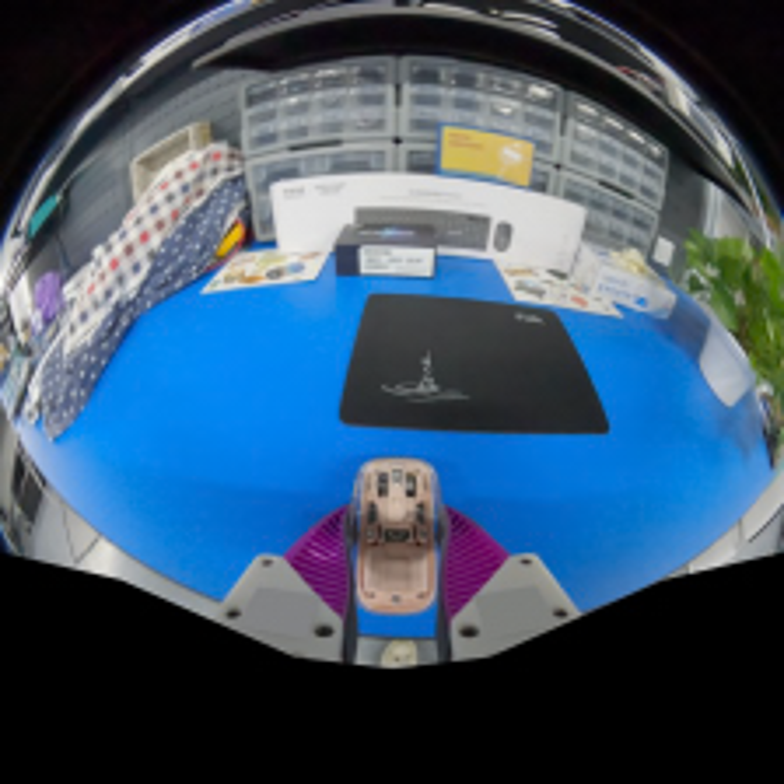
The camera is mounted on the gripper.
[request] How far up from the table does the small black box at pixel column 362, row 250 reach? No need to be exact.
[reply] 6 cm
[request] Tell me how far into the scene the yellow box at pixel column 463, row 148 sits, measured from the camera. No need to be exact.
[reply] 34 cm
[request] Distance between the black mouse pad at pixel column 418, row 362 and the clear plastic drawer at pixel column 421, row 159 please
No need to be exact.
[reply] 38 cm
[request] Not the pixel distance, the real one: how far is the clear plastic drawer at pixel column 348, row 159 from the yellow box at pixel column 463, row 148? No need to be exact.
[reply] 20 cm
